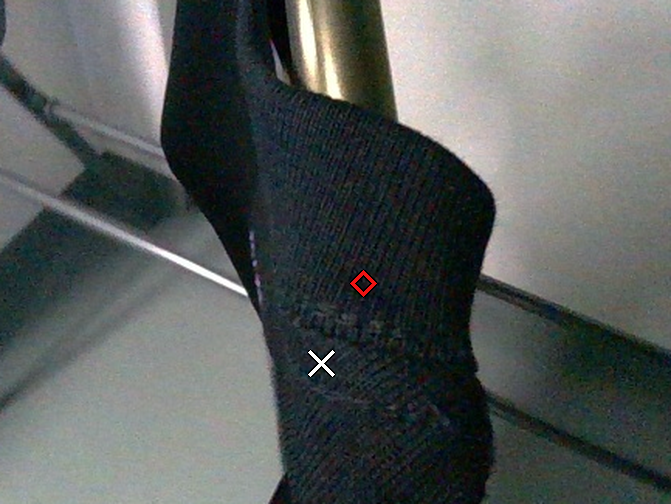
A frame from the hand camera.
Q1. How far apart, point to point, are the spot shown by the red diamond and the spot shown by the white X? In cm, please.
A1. Just about 1 cm.

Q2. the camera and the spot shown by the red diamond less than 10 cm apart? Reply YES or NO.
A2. YES

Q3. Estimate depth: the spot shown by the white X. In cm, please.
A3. I'd estimate 7 cm.

